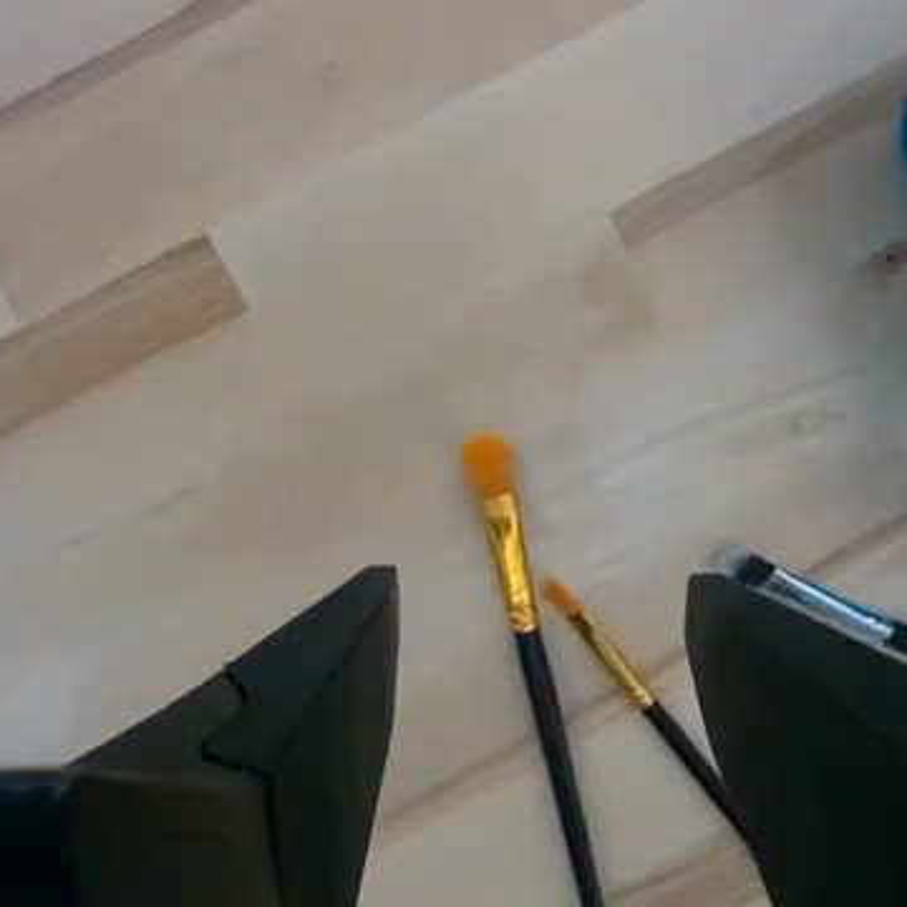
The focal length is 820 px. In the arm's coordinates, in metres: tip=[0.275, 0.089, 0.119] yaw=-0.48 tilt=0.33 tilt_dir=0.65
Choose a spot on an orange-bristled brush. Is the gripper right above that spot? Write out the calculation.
Orange-bristled brush: pixel (490, 454)
Where the gripper would land: (449, 511)
Gap right in the picture ≈ 0.011 m
Gap up in the picture ≈ 0.015 m
Picture right, in the arm's axes = (cos(yaw), sin(yaw)) = (cos(-0.48), sin(-0.48)) = (0.887, -0.462)
Picture up, in the arm's axes = (-sin(yaw), cos(yaw)) = (0.462, 0.887)
Move = gap right * picture right + gap up * picture up = 0.011 * (0.887, -0.462) + 0.015 * (0.462, 0.887) = (0.017, 0.008) m
Target = tip + move = (0.275, 0.089) + (0.017, 0.008) = (0.292, 0.097) m
Length of the move = sqrt(0.017^2 + 0.008^2) = 0.019 m
Lined up (within 0.02 m)? 0.019 < 0.02, so yes
